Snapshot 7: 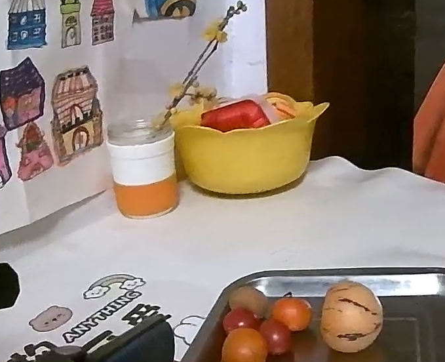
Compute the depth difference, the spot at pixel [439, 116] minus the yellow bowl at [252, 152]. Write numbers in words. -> Two hundred forty-seven millimetres.
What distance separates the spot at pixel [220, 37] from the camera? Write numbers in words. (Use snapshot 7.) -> Five hundred sixty-four millimetres.
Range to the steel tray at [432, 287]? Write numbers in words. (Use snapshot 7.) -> Three hundred forty-eight millimetres.
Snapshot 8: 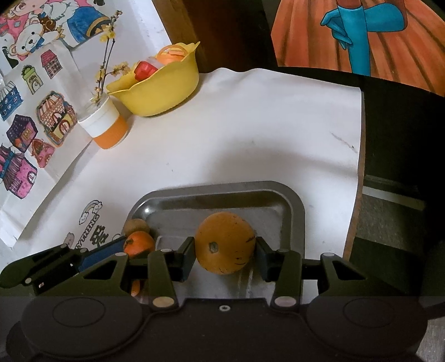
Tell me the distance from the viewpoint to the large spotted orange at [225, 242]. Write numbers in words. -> One hundred twenty-five millimetres.
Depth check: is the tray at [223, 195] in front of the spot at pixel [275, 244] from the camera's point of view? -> Nope.
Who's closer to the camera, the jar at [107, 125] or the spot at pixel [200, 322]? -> The spot at pixel [200, 322].
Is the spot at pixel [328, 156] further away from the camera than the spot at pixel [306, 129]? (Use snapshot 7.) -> Yep.
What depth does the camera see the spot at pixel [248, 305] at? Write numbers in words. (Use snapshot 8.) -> Fifty-five millimetres.
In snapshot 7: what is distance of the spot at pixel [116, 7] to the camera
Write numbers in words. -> Five hundred seventy-one millimetres.
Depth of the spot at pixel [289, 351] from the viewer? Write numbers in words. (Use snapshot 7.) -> Three hundred sixteen millimetres.
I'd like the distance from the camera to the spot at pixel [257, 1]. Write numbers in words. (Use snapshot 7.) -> Seven hundred twenty-seven millimetres.
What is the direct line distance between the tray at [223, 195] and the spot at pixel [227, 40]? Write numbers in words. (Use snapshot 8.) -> Five hundred five millimetres.
